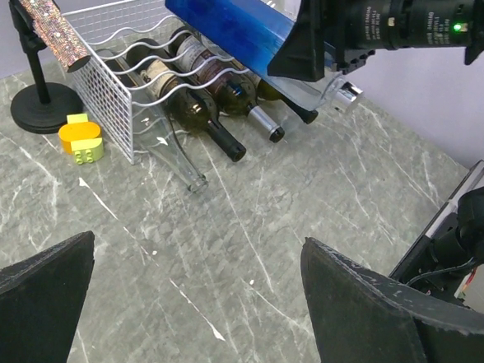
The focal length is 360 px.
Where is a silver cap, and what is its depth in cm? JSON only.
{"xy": [349, 95], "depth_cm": 40.4}
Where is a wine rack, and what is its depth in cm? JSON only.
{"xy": [123, 20], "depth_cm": 59.7}
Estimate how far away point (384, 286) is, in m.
0.09
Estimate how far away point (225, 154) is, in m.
0.62
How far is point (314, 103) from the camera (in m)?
0.43
